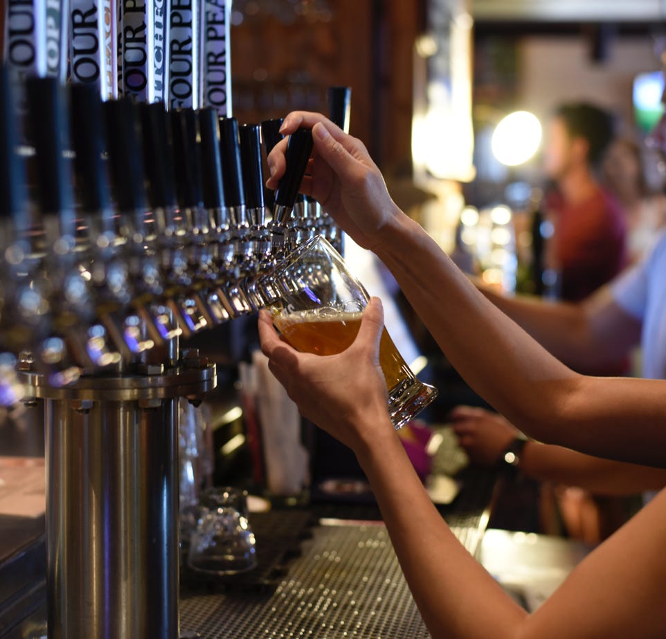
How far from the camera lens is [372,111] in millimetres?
4074

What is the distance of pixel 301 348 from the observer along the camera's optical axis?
111 cm

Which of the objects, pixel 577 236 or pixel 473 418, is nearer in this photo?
pixel 473 418

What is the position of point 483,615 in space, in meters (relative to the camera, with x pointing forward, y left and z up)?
(0.92, -0.15, -0.30)

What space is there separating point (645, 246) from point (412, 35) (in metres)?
5.84

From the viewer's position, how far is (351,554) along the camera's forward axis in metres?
1.58

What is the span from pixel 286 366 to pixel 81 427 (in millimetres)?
236

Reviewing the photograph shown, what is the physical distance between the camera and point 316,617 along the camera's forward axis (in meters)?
1.30

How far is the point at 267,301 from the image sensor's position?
1.06 m

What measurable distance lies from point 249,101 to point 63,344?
11.5 feet

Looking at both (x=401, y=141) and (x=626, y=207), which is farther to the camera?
(x=626, y=207)

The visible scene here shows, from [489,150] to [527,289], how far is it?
788 centimetres

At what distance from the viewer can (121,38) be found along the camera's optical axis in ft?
3.30

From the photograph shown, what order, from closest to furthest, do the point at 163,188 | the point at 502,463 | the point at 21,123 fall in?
the point at 21,123 → the point at 163,188 → the point at 502,463

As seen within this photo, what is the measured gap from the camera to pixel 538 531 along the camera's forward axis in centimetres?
263

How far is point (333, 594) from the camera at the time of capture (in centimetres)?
139

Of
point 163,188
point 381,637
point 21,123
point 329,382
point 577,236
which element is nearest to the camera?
point 21,123

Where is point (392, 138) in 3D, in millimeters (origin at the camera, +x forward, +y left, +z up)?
(4262, -285, 860)

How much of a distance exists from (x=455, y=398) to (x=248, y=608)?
7.37 ft

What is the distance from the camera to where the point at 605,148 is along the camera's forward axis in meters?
5.95

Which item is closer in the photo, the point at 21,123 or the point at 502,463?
the point at 21,123

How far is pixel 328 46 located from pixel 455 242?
1.23m

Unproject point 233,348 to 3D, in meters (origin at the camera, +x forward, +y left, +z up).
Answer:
(2.63, 0.29, -0.09)
